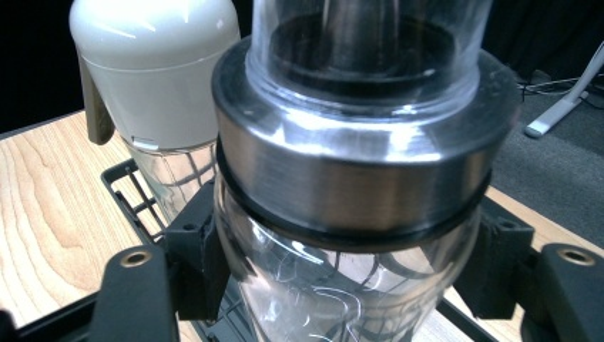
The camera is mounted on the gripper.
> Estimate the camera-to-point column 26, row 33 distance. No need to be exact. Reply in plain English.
Roughly 106 centimetres.
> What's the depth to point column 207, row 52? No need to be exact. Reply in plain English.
It's 11 centimetres away.
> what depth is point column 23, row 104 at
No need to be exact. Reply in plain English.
About 116 centimetres.
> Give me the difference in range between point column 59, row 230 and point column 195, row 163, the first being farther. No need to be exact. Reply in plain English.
Something like 16 centimetres.
